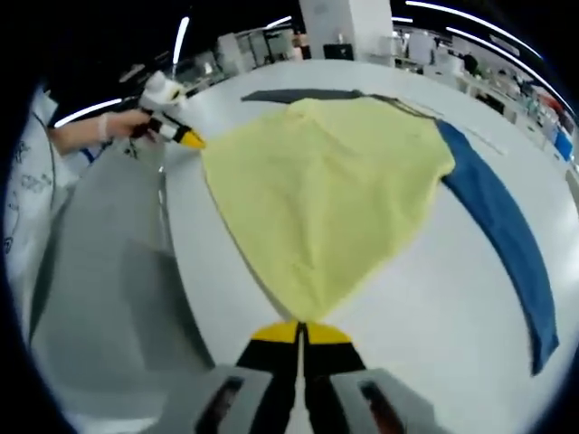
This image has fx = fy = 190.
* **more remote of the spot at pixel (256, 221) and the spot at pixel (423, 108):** spot at pixel (423, 108)
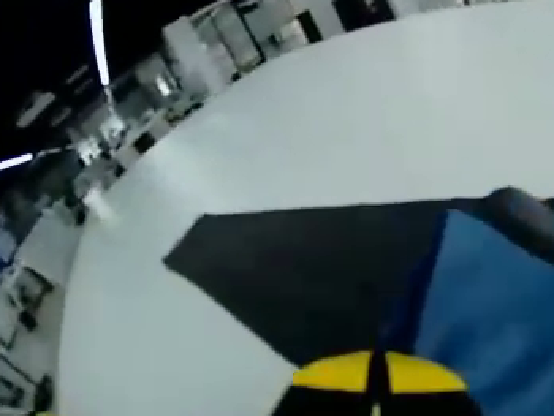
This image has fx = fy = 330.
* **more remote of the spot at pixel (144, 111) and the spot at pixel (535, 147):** spot at pixel (144, 111)
